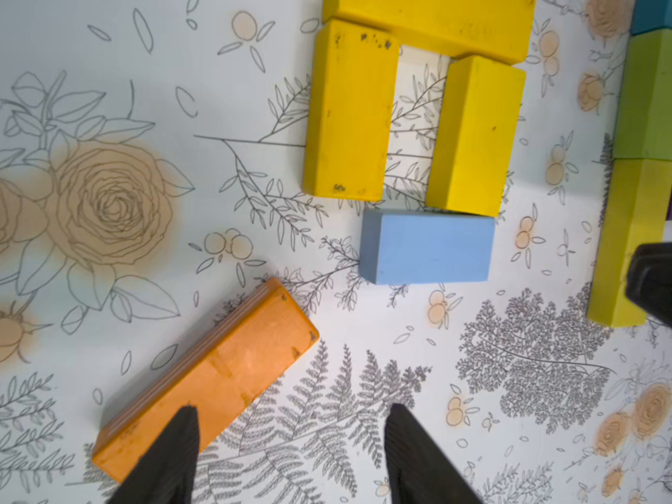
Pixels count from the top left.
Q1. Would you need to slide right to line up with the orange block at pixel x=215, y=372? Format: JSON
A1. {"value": false}

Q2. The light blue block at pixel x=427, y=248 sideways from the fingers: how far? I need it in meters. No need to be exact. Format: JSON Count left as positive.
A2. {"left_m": -0.06}

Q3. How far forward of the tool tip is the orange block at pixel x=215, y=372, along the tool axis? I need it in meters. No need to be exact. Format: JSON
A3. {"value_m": 0.03}

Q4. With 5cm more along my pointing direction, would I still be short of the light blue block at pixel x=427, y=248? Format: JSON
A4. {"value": true}

